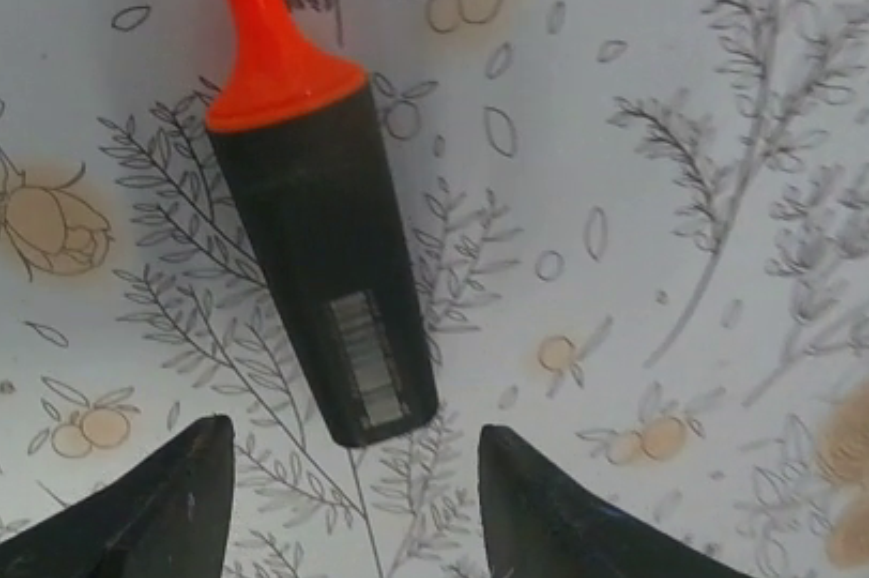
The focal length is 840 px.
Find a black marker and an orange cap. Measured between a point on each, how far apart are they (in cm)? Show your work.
Black marker: pixel (294, 125), depth ≈ 13.1 cm
Orange cap: pixel (283, 78), depth ≈ 12.9 cm
Difference across the image ≈ 0.7 cm
Depth difference = 13.1 - 12.9 = 0.2 cm
Distance = √(difference across the image² + depth difference²) = √(0.7² + 0.2²) = 0.7 cm
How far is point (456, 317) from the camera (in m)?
0.17
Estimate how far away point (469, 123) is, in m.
0.15
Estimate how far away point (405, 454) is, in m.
0.19
